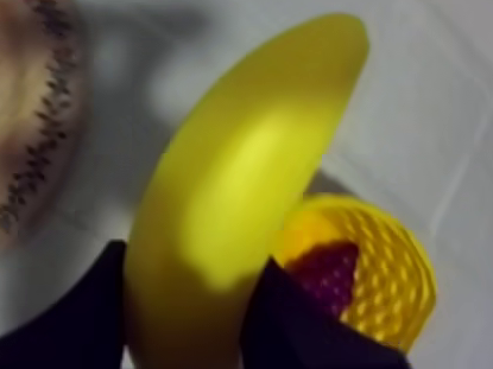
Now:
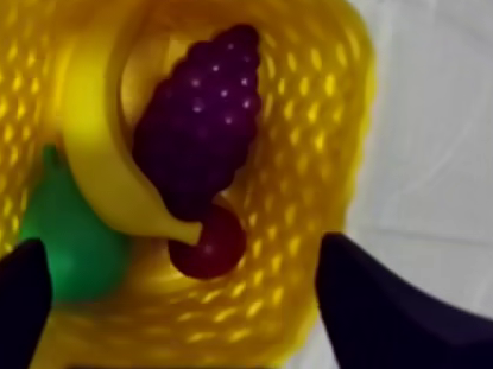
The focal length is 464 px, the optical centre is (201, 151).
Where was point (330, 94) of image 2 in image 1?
[398, 310]
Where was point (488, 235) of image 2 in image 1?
out of view
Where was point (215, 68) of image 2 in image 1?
[338, 273]
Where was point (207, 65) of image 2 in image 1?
[334, 270]
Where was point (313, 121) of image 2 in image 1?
[380, 320]
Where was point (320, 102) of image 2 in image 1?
[389, 311]
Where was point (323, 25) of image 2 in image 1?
[413, 274]
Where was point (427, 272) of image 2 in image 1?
out of view
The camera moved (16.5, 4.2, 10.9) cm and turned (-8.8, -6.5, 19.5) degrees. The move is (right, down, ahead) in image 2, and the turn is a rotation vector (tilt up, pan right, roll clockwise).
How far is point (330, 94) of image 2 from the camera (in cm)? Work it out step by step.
Same point in image 1: (398, 310)
Lens distortion: too large to triangulate
Depth by eye ≈ 22.8 cm
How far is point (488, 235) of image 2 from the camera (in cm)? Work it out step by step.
Same point in image 1: out of view, so can't triangulate
Depth by eye ≈ 34.2 cm
